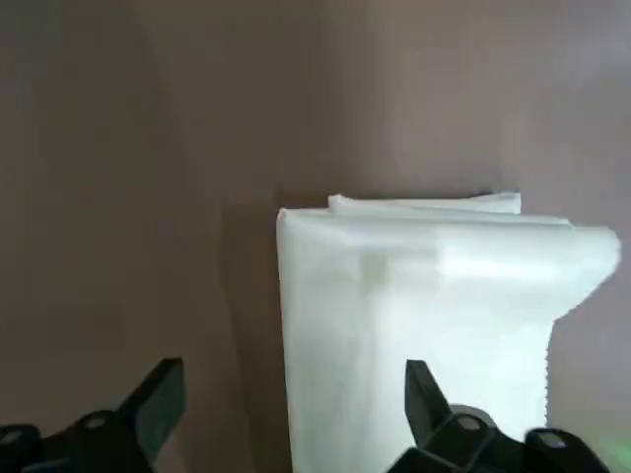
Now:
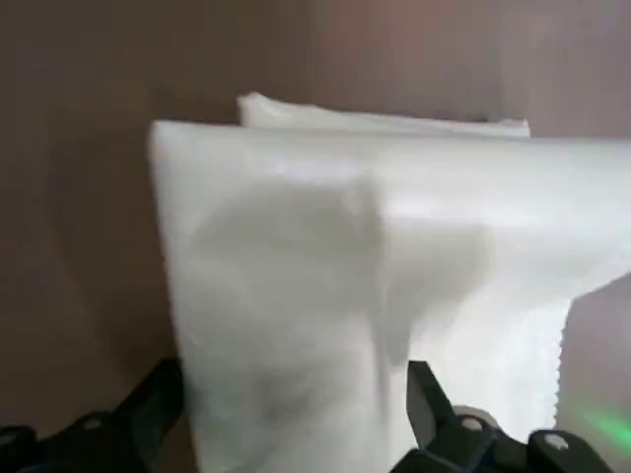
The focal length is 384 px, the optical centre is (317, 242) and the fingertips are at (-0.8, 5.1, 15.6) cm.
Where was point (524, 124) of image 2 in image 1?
[517, 196]
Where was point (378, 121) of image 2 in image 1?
[417, 208]
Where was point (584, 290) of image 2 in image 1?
[561, 313]
